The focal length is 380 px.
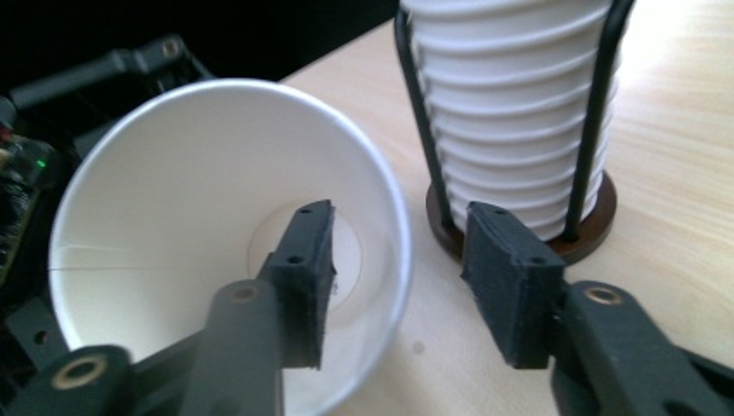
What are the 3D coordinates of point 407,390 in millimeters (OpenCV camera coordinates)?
(19, 84, 172)

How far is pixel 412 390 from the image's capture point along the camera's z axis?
17.1cm

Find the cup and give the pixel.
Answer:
[199,215]

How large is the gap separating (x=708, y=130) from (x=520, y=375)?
0.208 m

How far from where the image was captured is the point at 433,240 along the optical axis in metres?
0.234

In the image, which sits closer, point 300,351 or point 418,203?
point 300,351

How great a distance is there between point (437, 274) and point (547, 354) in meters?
0.137

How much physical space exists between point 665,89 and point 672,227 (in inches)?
5.73

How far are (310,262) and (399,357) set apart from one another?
13.0 cm

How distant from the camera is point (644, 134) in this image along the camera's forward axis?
9.88 inches

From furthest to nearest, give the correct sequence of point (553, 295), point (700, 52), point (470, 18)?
point (700, 52) > point (470, 18) > point (553, 295)

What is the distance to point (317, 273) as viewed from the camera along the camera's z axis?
7.5cm

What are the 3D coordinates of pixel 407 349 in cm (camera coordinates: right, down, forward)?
(2.1, 7.0, 18.7)

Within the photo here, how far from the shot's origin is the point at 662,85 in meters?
0.285

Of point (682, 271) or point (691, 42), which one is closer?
point (682, 271)

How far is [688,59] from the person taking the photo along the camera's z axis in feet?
0.982

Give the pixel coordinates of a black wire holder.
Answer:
[606, 85]

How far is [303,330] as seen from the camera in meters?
0.075

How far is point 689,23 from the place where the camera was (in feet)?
1.115
